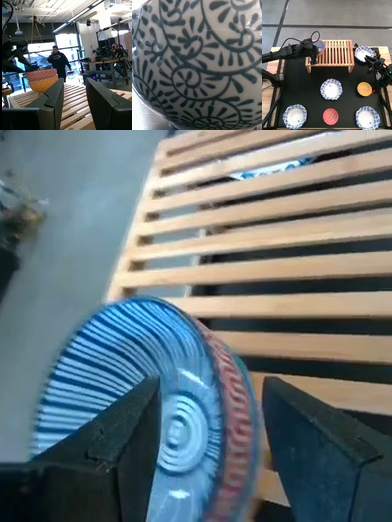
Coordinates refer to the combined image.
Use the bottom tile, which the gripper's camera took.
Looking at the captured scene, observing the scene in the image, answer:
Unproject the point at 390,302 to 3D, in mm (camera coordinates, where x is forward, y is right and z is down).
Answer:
(199, 107, -13)

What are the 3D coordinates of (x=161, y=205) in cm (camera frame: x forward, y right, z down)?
(33.1, -3.3, -11.3)

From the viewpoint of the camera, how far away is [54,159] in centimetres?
290.2

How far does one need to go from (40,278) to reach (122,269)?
87.45 inches

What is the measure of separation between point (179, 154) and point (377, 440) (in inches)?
13.77

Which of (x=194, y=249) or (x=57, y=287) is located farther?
(x=57, y=287)

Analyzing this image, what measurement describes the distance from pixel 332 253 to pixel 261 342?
75 millimetres

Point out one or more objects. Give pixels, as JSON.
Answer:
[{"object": "bowl", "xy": [184, 422]}]

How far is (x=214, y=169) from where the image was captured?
315mm

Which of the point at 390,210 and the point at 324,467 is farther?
the point at 390,210

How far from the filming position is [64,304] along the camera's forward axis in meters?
2.057

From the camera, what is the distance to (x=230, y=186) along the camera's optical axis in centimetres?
29.6

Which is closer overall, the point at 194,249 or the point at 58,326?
the point at 194,249

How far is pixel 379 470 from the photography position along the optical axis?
56 millimetres

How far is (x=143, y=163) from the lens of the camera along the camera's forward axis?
2250mm

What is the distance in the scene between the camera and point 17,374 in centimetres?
200.9

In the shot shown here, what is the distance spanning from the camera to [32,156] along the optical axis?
3.168 metres

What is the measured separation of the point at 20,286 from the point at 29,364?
0.697 meters
